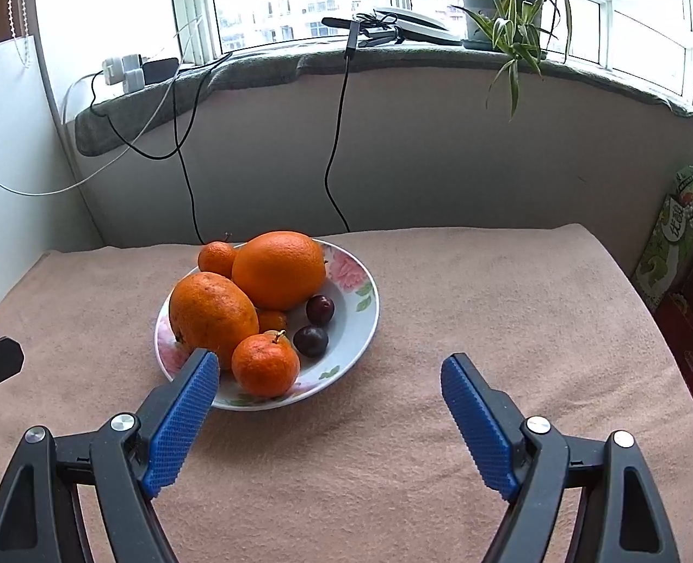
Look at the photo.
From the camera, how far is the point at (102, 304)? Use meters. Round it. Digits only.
0.30
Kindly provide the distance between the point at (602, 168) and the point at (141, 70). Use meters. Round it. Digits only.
0.79
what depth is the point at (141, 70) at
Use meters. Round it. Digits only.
0.38
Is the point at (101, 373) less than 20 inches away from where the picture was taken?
Yep
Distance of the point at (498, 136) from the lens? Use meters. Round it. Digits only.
0.41
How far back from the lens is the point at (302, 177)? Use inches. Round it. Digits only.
18
